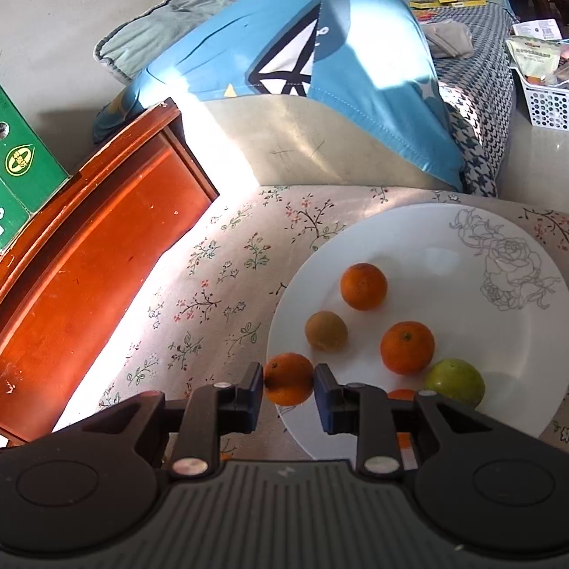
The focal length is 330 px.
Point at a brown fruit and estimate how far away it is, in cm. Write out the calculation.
Position in the image: (325, 330)
Endpoints: (304, 331), (348, 331)
Size in the image = 348 - 304 = 44 px
Real size ≈ 2.8 cm
Depth = focal length · real size / size in the image = 330 · 2.8 / 44 = 21.0 cm
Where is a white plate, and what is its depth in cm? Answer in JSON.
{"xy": [442, 244], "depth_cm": 21.7}
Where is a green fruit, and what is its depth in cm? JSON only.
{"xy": [456, 382], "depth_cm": 14.0}
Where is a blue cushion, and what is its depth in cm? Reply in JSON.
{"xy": [289, 79], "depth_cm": 23.9}
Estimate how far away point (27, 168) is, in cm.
23.5
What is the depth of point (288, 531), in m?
0.041
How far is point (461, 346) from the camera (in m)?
0.174
